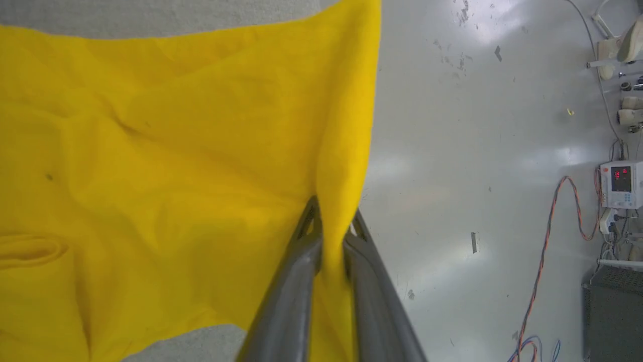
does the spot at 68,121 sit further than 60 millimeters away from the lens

Yes

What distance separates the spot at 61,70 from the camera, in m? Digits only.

0.116

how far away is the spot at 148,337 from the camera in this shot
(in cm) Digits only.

12.7

